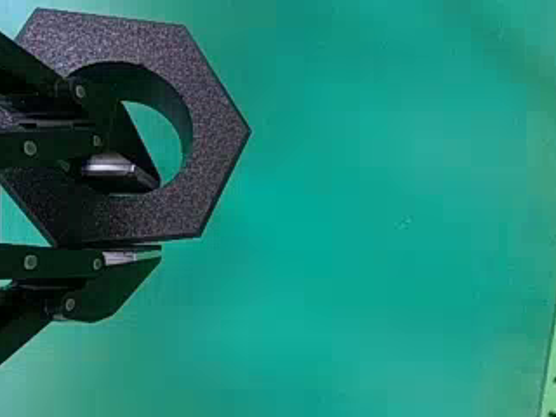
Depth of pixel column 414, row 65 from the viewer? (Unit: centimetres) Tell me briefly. Close to 41.8 cm.
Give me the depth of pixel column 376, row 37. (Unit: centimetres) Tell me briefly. Estimated at 40.4 cm.
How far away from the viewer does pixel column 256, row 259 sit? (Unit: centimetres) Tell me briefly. Estimated at 38.1 cm.
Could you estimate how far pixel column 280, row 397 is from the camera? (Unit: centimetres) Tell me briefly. 39.3 cm, roughly.
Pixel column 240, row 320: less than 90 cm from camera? Yep
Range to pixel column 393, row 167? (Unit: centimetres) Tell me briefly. 41.7 cm.
